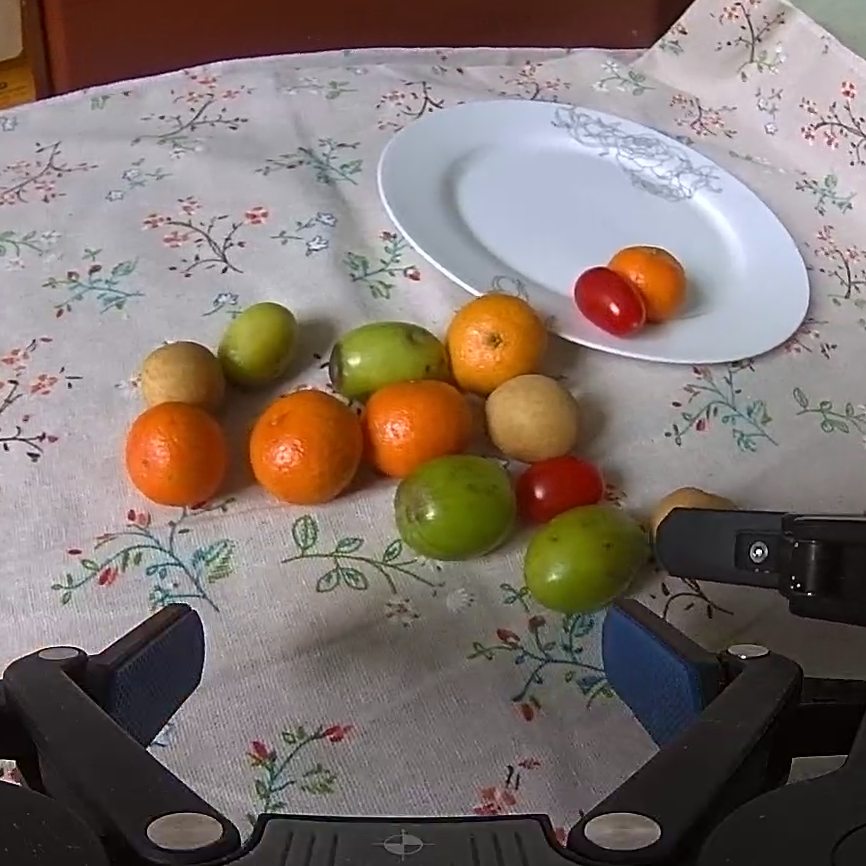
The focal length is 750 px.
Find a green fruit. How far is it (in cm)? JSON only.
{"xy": [456, 503], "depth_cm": 19.4}
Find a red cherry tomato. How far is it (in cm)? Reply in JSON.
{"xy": [606, 295], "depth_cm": 25.3}
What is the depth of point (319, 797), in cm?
16.0
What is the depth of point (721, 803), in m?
0.07
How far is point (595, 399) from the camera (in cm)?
25.6
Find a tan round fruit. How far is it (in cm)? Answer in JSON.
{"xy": [529, 408], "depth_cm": 22.1}
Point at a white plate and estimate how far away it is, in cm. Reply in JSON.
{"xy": [517, 196], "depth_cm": 33.1}
